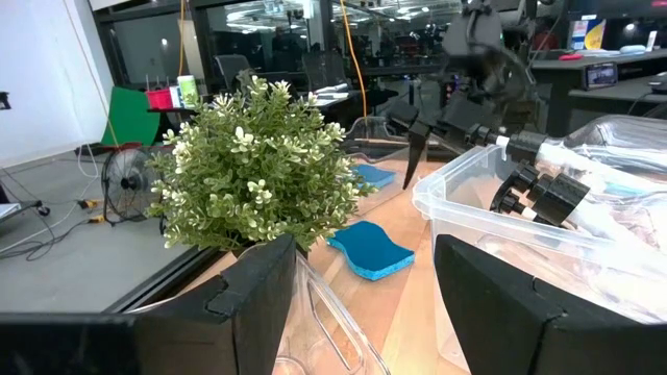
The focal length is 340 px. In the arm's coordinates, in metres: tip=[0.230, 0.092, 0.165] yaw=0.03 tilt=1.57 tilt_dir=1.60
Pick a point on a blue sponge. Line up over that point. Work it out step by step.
Blue sponge: pixel (378, 258)
Where the gripper would land: below the picture
Offset right in the picture ≈ 0.031 m
Offset up in the picture ≈ 0.255 m
Picture right, in the arm's axes = (cos(yaw), sin(yaw)) = (cos(0.03), sin(0.03)) = (1.000, 0.030)
Picture up, in the arm's axes = (-sin(yaw), cos(yaw)) = (-0.030, 1.000)
Move = offset right × picture right + offset up × picture up = 0.031 × (1.000, 0.030) + 0.255 × (-0.030, 1.000) = (0.023, 0.256) m
Target = tip + move = (0.230, 0.092) + (0.023, 0.256) = (0.253, 0.348) m
Distance to move = √(0.023² + 0.256²) = 0.257 m
Lined up already (within 0.02 m)? 0.257 ≥ 0.02, so no
